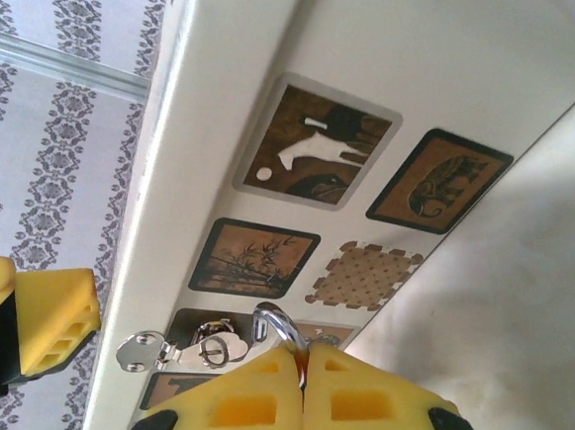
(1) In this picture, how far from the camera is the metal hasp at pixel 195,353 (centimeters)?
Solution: 12.2 cm from the camera.
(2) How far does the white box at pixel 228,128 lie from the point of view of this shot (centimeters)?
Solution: Approximately 7.1 cm.
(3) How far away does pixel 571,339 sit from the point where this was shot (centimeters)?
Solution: Roughly 7.7 cm from the viewpoint.
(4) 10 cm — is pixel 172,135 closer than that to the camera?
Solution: yes
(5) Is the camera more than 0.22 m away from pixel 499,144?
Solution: no
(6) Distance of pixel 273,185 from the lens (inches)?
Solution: Pixel 273,185 sits about 3.4 in away.
